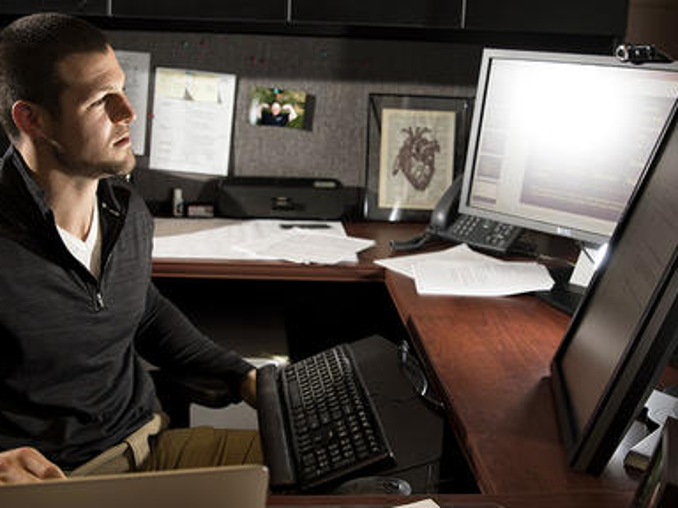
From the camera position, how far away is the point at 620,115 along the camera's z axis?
1.92 m

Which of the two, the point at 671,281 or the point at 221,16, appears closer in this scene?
the point at 671,281

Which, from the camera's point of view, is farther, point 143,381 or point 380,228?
point 380,228

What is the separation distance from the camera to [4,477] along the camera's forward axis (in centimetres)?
110

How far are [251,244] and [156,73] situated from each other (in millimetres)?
645

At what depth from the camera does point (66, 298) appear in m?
1.55

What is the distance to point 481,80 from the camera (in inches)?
89.9

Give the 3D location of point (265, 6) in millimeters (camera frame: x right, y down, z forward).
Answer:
(-183, -621, 2440)

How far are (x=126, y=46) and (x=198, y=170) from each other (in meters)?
0.39

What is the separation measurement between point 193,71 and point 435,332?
4.25ft

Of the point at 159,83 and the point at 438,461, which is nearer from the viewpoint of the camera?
the point at 438,461

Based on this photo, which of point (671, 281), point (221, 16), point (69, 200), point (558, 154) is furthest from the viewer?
point (221, 16)

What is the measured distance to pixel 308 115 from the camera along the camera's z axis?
275 centimetres

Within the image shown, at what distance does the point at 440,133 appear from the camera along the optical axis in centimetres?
274

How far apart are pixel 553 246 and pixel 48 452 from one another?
1.45 meters

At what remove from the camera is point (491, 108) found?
2259 millimetres

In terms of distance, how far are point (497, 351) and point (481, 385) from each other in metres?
0.18

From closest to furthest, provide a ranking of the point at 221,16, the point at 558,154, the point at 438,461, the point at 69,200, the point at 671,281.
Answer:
the point at 671,281 < the point at 438,461 < the point at 69,200 < the point at 558,154 < the point at 221,16

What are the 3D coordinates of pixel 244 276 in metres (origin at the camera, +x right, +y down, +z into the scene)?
(-0.22, 0.05, 2.23)

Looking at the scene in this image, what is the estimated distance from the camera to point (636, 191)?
4.39 feet

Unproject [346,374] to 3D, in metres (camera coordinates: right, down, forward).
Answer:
(0.01, 0.21, 1.64)

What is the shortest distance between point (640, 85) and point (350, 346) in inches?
30.0

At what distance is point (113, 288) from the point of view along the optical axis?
1659 mm
